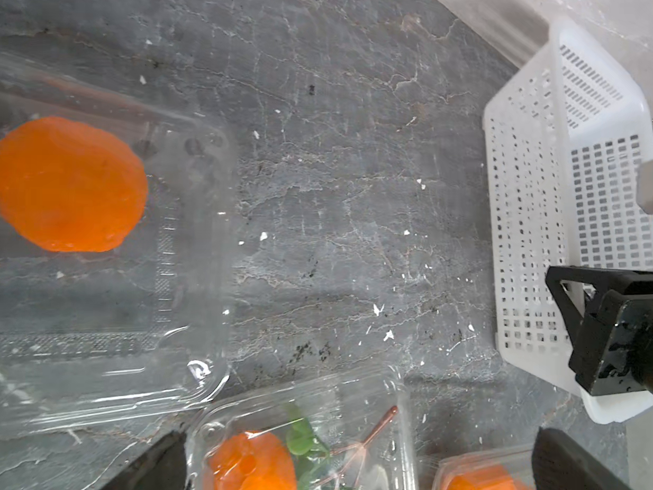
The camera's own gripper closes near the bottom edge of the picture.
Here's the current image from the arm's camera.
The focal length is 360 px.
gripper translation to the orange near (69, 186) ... Left: 0.128 m; up: 0.043 m; forward: 0.089 m
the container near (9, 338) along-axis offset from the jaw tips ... 0.074 m
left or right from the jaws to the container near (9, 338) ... Left
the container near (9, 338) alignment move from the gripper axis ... Left: 0.171 m; down: 0.023 m
